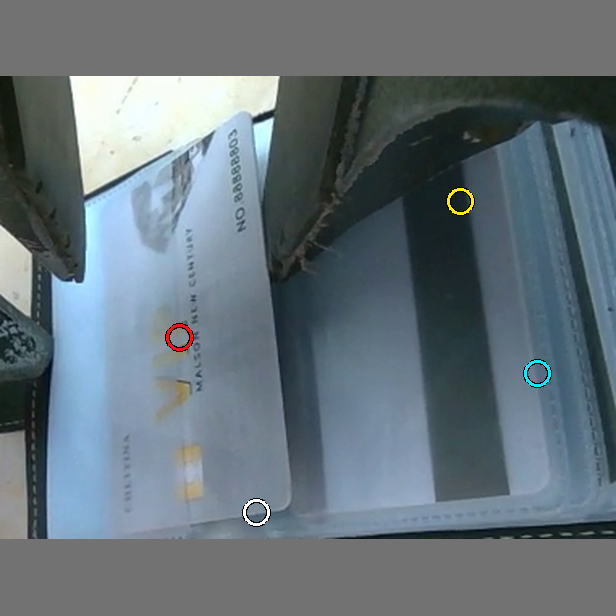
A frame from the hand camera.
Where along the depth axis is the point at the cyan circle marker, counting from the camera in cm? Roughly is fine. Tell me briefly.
Around 11cm.
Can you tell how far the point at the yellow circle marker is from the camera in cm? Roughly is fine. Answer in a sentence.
The point at the yellow circle marker sits about 13cm away.
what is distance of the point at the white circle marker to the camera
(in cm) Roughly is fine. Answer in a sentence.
That's 13cm.
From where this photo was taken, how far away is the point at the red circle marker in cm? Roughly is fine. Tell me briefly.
About 16cm.
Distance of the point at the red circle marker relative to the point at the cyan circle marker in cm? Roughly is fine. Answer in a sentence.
The distance is about 8cm.
